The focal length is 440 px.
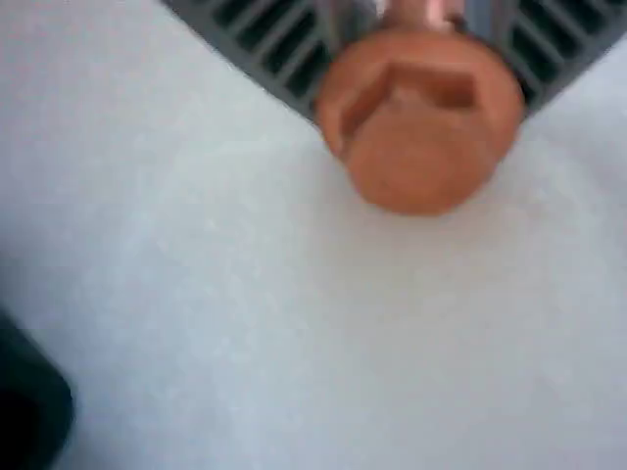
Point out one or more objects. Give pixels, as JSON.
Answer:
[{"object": "copper bolt", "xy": [421, 122]}]

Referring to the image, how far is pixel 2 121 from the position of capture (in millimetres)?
122
